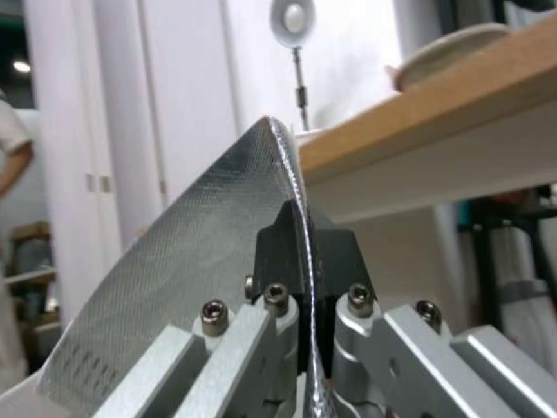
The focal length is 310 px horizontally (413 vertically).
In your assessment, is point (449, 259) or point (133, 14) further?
point (133, 14)

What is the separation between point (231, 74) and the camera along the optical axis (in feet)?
5.31

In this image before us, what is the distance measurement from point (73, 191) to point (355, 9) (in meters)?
1.10

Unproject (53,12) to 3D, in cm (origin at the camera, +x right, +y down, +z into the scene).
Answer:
(-81.5, -53.3, 111.0)

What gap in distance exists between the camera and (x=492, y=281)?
0.90m

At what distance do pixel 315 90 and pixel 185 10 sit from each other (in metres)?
0.76

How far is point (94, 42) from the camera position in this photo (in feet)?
3.62

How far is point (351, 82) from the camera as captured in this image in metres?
1.05

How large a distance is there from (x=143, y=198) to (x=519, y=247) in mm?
1418

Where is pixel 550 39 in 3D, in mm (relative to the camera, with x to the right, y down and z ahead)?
(134, -63, 155)

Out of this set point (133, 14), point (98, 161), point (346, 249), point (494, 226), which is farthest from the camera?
point (133, 14)

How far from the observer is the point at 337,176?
32.4cm

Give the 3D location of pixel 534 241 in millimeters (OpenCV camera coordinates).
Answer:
(675, 64, 828)

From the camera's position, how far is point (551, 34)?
0.509 ft

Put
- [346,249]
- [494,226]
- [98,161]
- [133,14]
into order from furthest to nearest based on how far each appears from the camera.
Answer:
[133,14] > [98,161] > [494,226] > [346,249]

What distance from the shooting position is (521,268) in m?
1.08

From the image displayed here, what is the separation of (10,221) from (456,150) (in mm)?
4757

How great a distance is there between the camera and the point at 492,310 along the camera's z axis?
0.91 meters

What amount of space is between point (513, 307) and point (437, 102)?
39.45 inches

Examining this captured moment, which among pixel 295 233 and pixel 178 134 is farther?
pixel 178 134

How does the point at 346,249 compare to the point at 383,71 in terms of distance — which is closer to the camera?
the point at 346,249

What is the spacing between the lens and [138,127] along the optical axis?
1318mm

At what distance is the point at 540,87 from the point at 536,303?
1018 millimetres
